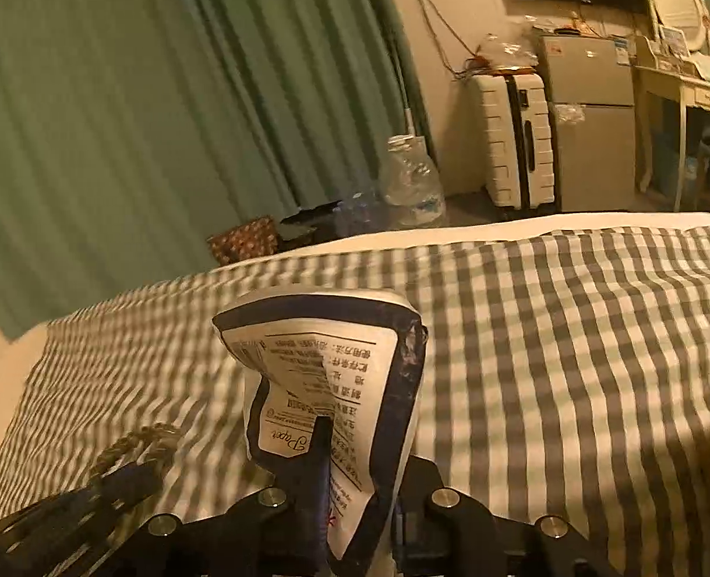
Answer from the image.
The estimated depth of the packet at pixel column 334, row 386 from the camera is 0.09 m.
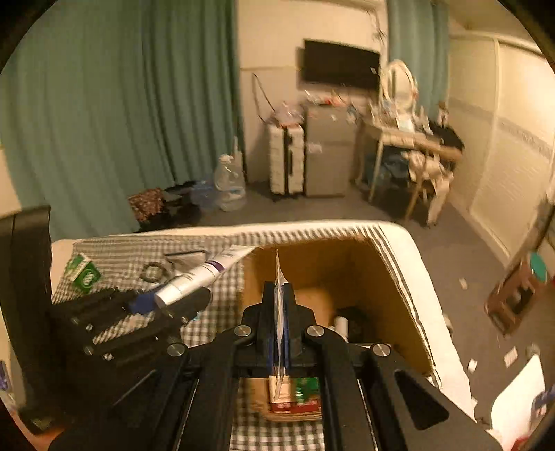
The estimated depth of the surface at column 299, row 155 from the camera is 1.61 m.
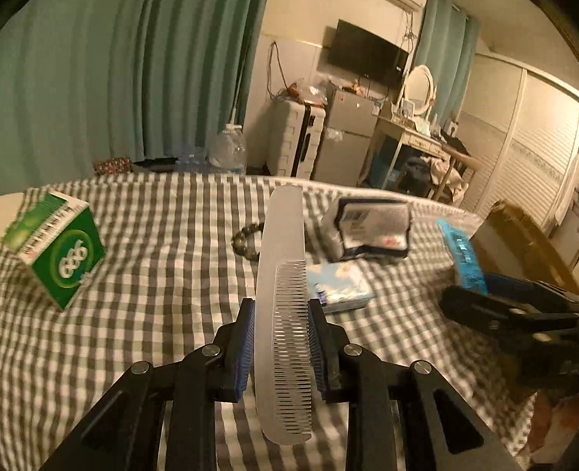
The estimated depth of the light blue tissue packet at pixel column 341, row 287 from the camera is 0.23 m.
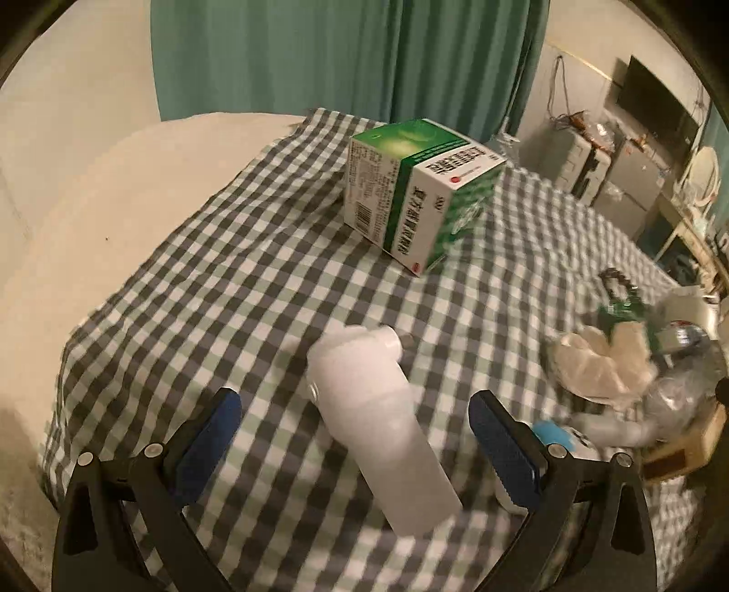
The estimated depth of the surface at column 358, row 208 from the camera is 0.18 m.
